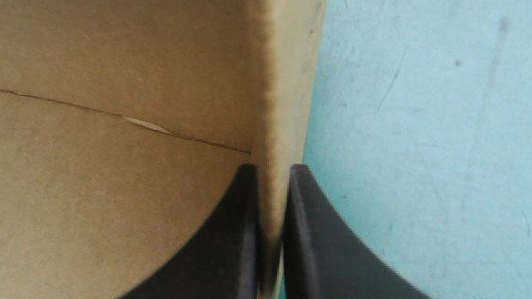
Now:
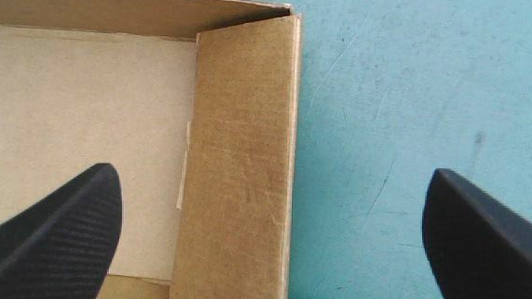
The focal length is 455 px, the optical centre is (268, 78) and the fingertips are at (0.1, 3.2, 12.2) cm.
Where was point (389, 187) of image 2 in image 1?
[400, 82]
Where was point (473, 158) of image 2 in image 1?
[498, 46]
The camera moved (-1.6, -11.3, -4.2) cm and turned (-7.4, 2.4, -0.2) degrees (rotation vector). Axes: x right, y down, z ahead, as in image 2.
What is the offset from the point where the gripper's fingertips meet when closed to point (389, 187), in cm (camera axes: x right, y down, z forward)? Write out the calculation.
In image 1: (400, 82)
Lens distortion: small
Corrected for the turn = (400, 82) rotated by (7.4, -2.4, 0.2) degrees = (380, 24)
Parallax in y = 24 - 187 = -163 px
Pixels from centre = 24 - 78 = -54 px
Depth = (focal length × move down - pixels from centre × move ahead) / parallax = (455 × (-11.3) - (-54) × (-4.2)) / (-163) = (-5141.5 - 226.8) / (-163) = -5368.3 / (-163) = 32.9 cm
Right of the camera = (x - centre x) × depth / focal length = (389 - 268) × 32.9 / 455 = 8.7 cm
Down from the camera = (y - centre y) × depth / focal length = (187 - 78) × 32.9 / 455 = 7.9 cm
From the fingertips = (right, down, depth) - fingertips = (8.7, 7.9, 32.9) - (0.1, 3.2, 12.2) = (8.6, 4.7, 20.7) cm
Between the fingers? no
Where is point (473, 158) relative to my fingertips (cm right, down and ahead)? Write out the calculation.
In image 1: (498, 46)
Lens distortion: small
Corrected for the turn = (498, 46) rotated by (7.4, -2.4, 0.2) degrees = (478, -12)
Parallax in y = -12 - 158 = -170 px
Pixels from centre = -12 - 78 = -90 px
Depth = (focal length × move down - pixels from centre × move ahead) / parallax = (455 × (-11.3) - (-90) × (-4.2)) / (-170) = (-5141.5 - 378) / (-170) = -5519.5 / (-170) = 32.5 cm
Right of the camera = (x - centre x) × depth / focal length = (473 - 268) × 32.5 / 455 = 14.6 cm
Down from the camera = (y - centre y) × depth / focal length = (158 - 78) × 32.5 / 455 = 5.7 cm
From the fingertips = (right, down, depth) - fingertips = (14.6, 5.7, 32.5) - (0.1, 3.2, 12.2) = (14.5, 2.5, 20.3) cm
Between the fingers? no
